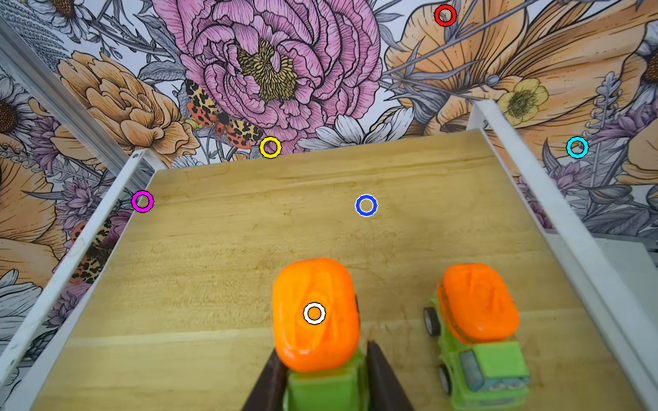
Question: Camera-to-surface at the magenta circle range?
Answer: 0.220 m.

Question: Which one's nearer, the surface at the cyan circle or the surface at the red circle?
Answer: The surface at the red circle.

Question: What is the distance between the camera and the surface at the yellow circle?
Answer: 0.542 m.

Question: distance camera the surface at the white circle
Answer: 0.072 m.

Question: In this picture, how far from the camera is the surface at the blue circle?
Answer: 0.184 m.

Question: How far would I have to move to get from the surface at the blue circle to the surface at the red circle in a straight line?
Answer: 0.277 m.

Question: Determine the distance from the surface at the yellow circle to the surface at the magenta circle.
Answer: 0.342 m.

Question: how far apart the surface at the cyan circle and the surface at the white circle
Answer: 0.514 m.

